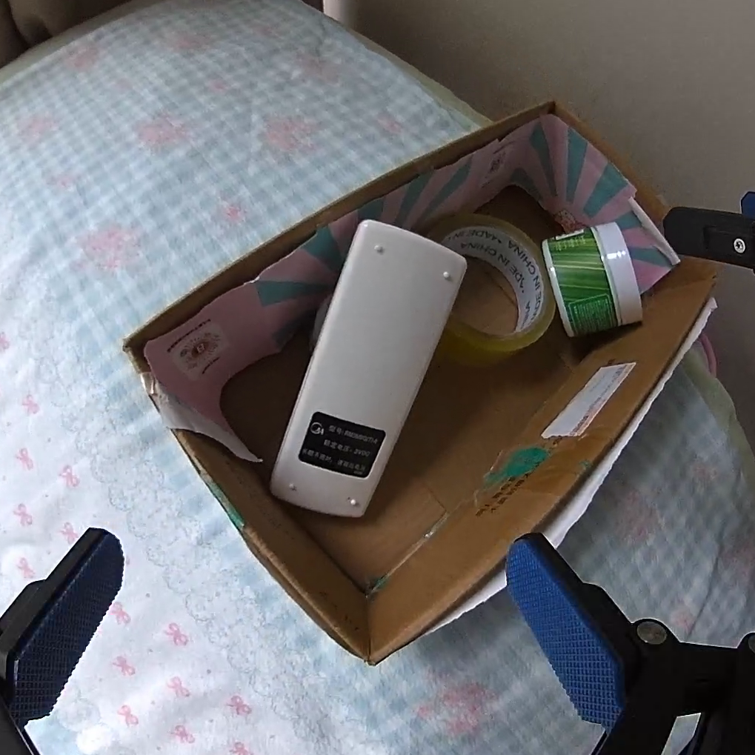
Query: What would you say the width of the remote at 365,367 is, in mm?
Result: approx. 57 mm
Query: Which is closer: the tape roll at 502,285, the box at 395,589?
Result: the box
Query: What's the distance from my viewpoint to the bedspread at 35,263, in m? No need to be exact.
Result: approx. 0.30 m
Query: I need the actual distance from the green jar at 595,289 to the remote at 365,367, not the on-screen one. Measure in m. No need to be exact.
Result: approx. 0.15 m
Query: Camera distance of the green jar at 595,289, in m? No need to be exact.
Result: approx. 0.23 m
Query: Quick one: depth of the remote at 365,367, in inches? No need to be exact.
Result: approx. 9 in
